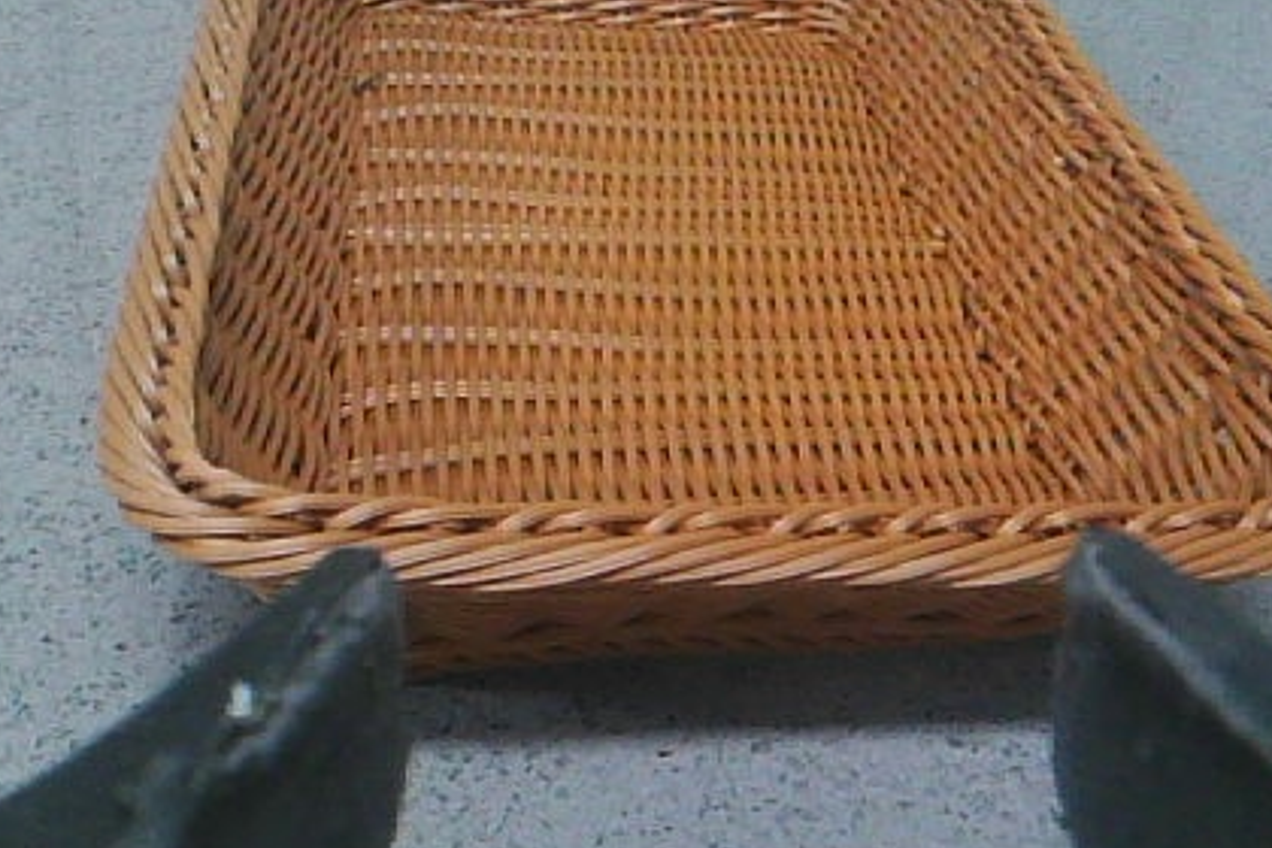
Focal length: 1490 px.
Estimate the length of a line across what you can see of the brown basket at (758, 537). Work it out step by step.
Real span ≈ 24.4 cm
Edges: (142, 227), (1267, 297)
Span in pixels = √((1267 − 142)² + (297 − 227)²) = 1127 px
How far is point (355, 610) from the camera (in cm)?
9.8
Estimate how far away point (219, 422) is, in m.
0.272
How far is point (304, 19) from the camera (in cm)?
42.9
